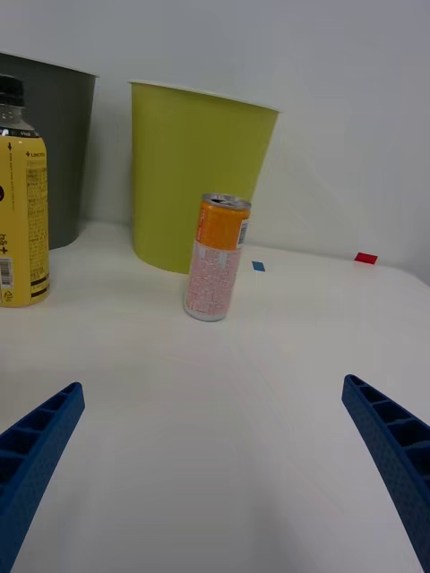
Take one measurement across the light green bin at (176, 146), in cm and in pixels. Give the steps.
Actual size ~ 22.4 cm
Edges: (170, 269), (205, 94)
Apparent size = sqrt((205 - 170)**2 + (269 - 94)**2) = 178 px
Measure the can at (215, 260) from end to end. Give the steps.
Actual size ~ 13.8 cm
Edges: (205, 320), (227, 195)
Apparent size = sqrt((227 - 205)**2 + (320 - 195)**2) = 127 px
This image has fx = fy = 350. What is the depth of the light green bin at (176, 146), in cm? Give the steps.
Distance = focal length * actual size / apparent size = 350 * 22.4 / 178 = 44.0 cm
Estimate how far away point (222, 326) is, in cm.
39.4
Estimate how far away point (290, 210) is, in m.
0.643
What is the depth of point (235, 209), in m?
0.337
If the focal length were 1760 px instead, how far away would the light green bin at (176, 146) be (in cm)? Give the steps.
Distance = focal length * actual size / apparent size = 1760 * 22.4 / 178 = 221.5 cm
